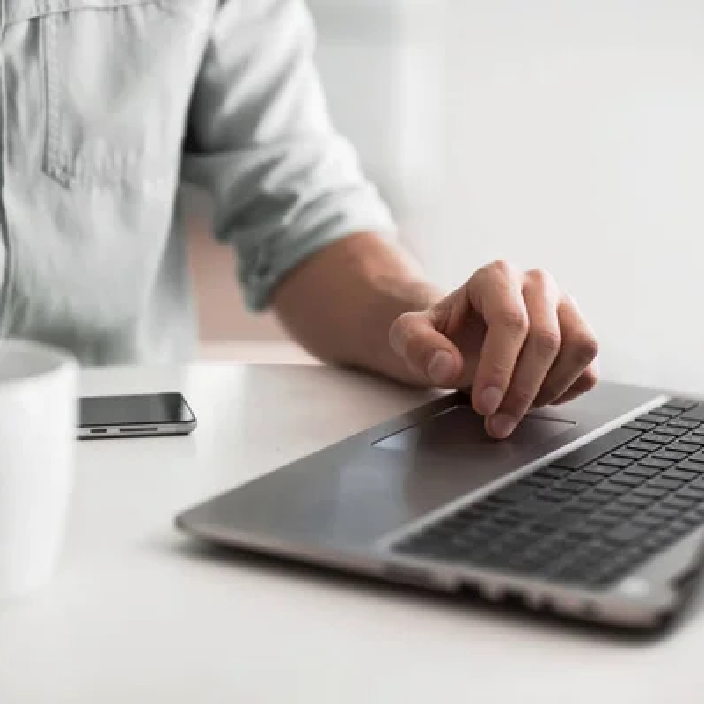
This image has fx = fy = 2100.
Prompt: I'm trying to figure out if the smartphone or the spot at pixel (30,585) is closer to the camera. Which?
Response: the spot at pixel (30,585)

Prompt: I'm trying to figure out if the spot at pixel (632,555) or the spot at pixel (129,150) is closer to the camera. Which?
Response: the spot at pixel (632,555)

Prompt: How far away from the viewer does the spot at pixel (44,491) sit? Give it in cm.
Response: The depth is 89.0 cm.

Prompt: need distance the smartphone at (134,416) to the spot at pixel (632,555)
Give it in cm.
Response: About 34.6 cm.

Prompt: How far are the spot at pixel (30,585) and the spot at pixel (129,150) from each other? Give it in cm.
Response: roughly 60.6 cm

